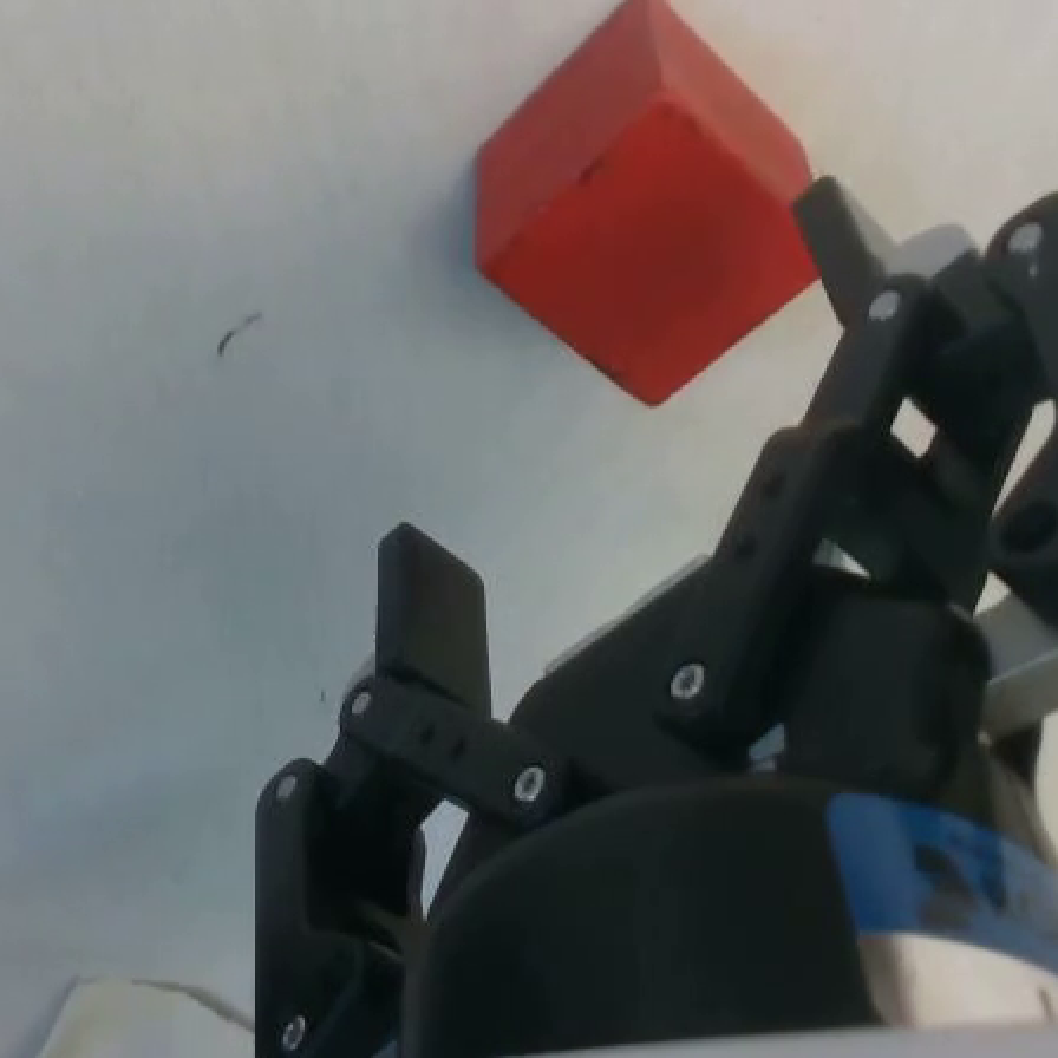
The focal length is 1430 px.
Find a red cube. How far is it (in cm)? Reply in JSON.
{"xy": [643, 199], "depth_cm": 26.2}
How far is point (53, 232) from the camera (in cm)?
32.9
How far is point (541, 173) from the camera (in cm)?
27.5
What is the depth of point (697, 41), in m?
0.29
